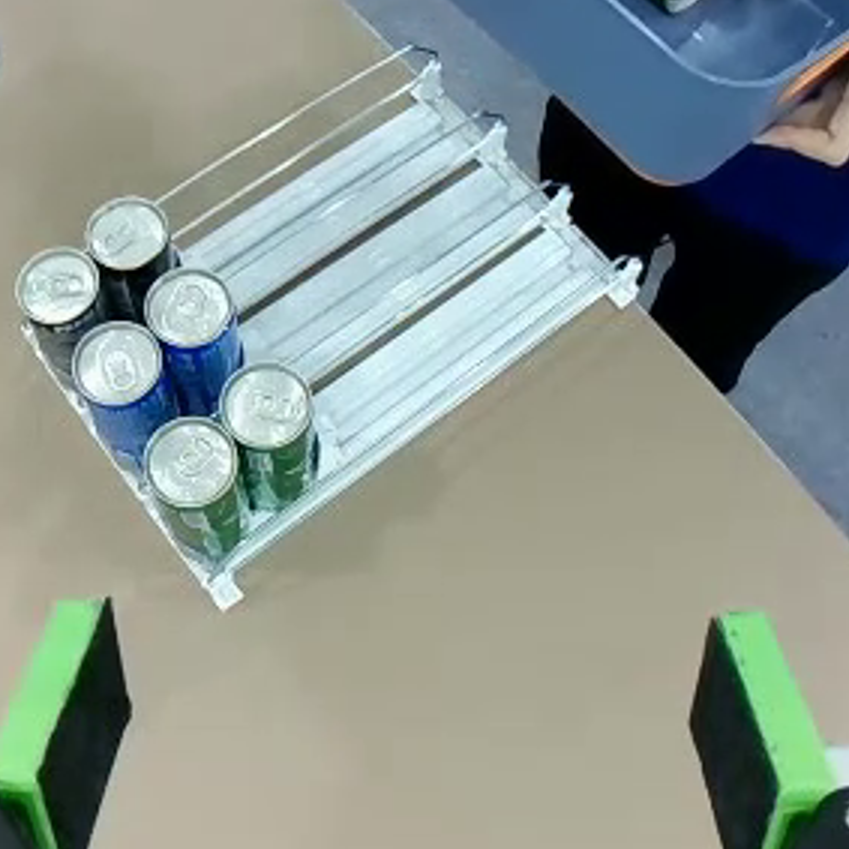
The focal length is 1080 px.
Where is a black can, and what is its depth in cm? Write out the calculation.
Position in the image: (130, 244)
Opposite edges: (100, 268), (169, 246)
Apparent size = √((169 − 100)² + (268 − 246)²) = 72 px
True size ≈ 4.4 cm
Distance = focal length × true size ÷ apparent size = 1080 × 4.4 ÷ 72 = 66.0 cm
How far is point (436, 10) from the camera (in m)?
2.024
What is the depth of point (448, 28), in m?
2.009
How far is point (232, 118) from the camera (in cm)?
84.2
